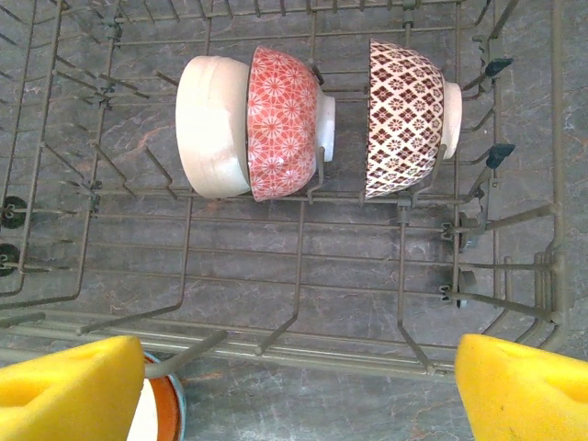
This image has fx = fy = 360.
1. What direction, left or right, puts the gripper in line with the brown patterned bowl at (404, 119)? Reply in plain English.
That's right.
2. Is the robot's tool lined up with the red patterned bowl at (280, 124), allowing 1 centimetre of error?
No.
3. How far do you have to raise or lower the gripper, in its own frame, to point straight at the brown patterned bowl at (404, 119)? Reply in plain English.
The gripper's vertical error to the brown patterned bowl at (404, 119), expressed in its own frame, is 3.1 centimetres up.
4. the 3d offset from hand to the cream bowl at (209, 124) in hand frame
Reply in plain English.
To get to the cream bowl at (209, 124): 6.0 centimetres to the left, 2.3 centimetres up and 17.6 centimetres forward.
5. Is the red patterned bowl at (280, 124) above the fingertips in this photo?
Yes.
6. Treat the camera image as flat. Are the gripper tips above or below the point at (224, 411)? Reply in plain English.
The gripper tips appear above the point at (224, 411) in the camera image.
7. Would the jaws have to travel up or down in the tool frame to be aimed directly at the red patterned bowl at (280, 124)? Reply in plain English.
For pointing at the red patterned bowl at (280, 124), the required vertical shift in the tool frame is up.
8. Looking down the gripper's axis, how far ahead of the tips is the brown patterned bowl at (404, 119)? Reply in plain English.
15.0 centimetres.
